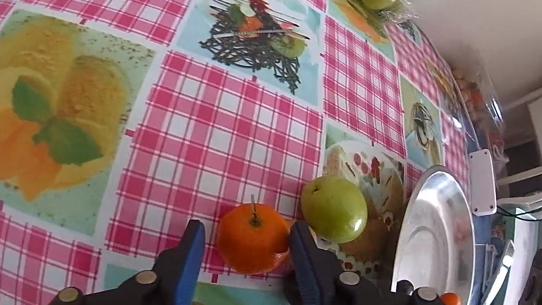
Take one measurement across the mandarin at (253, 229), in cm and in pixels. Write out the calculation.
Physical size ≈ 3.6 cm
Edges: (247, 275), (257, 202)
Size in pixels = sqrt((257 - 247)^2 + (275 - 202)^2) = 74 px
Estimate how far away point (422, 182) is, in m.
0.199
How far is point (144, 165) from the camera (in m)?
0.136
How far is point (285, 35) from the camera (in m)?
0.210
